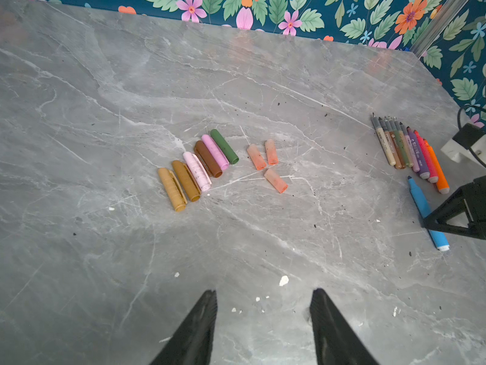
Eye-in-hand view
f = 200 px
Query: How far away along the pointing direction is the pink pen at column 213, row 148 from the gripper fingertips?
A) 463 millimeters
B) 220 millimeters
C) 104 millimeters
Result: B) 220 millimeters
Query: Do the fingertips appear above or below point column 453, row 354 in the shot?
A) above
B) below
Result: A) above
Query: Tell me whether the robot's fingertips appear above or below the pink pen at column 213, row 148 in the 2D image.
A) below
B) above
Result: A) below
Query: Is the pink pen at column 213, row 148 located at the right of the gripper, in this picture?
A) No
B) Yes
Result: A) No
